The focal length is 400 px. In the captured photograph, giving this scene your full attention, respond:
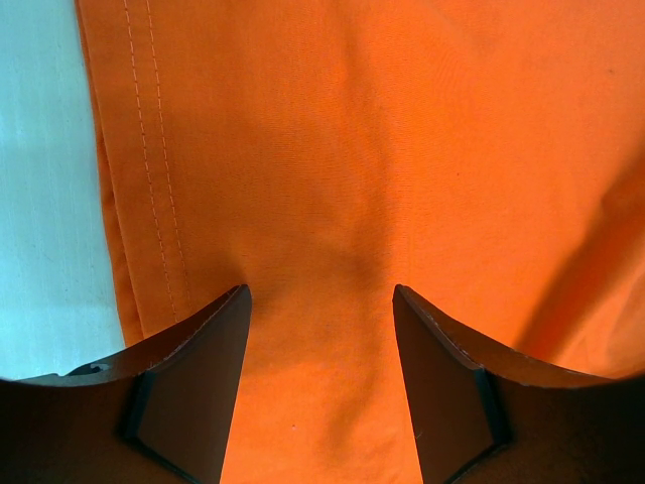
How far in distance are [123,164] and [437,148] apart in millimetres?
118

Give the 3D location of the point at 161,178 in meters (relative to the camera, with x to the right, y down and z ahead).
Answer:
(-0.054, -0.023, 0.129)

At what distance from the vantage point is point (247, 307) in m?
0.14

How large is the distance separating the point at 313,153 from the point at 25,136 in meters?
0.09

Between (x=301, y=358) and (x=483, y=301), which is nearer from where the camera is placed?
(x=301, y=358)

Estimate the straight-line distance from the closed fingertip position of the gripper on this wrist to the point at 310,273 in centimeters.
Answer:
1.3

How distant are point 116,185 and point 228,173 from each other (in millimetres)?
35

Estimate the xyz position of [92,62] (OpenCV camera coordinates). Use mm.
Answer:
(-67, -54, 113)

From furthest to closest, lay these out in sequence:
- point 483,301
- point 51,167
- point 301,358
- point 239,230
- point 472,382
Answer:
1. point 483,301
2. point 301,358
3. point 239,230
4. point 51,167
5. point 472,382

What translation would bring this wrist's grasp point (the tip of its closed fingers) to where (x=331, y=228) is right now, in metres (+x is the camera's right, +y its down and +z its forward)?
(0.004, -0.025, 0.008)

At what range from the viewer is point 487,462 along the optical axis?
67 mm

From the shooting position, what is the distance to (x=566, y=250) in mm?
208

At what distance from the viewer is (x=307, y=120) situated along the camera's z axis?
0.14m

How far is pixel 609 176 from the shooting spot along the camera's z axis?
20.3 cm

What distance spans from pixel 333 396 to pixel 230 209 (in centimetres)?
9.9

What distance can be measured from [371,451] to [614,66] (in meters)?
0.22

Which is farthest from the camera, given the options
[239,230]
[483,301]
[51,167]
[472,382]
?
[483,301]

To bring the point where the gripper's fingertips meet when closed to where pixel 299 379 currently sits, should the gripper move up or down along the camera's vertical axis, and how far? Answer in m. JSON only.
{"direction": "down", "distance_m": 0.040}

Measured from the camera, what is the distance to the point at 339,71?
0.14 metres

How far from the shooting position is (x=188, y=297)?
14.4cm

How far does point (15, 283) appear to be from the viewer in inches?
4.84

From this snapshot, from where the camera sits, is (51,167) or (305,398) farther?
(305,398)

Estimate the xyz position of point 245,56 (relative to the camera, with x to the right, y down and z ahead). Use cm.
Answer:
(-2.6, -6.2, 12.7)

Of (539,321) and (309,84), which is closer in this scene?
(309,84)

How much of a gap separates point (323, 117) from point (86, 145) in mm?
77

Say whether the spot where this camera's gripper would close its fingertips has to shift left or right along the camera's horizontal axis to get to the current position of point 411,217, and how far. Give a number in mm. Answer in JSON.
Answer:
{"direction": "right", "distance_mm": 39}

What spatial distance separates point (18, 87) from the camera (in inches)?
4.29
